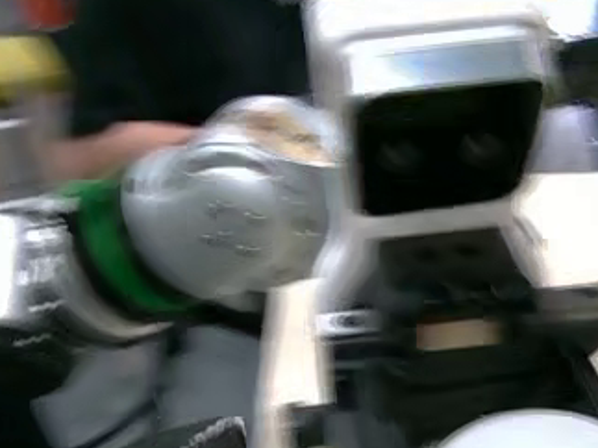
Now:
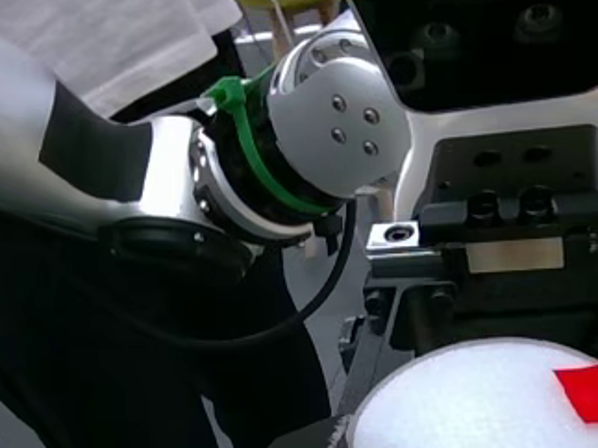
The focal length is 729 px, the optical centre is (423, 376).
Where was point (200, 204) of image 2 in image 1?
[34, 307]
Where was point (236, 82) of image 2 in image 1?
[90, 185]
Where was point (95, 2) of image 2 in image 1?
out of view
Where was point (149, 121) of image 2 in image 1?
out of view
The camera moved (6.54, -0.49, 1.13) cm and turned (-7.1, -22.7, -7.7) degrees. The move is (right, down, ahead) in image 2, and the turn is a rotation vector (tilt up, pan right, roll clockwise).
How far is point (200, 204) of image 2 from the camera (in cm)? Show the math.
Same point in image 1: (34, 307)
Lens distortion: small
Without the rotation = (34, 307) rotated by (7.1, 22.7, 7.7) degrees = (366, 198)
Parallax in x = 366 − 200 = 166 px
Pixels from centre = 366 − 423 = -57 px
Depth = (focal length × move right − pixels from centre × move ahead) / parallax = (729 × 6.54 − (-57) × 1.13) / 166 = (4767.66 − (-64.41)) / 166 = 4832.07 / 166 = 29.1 cm
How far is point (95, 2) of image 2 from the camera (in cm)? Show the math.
Same point in image 1: out of view, so can't triangulate
Depth ≈ 48.1 cm
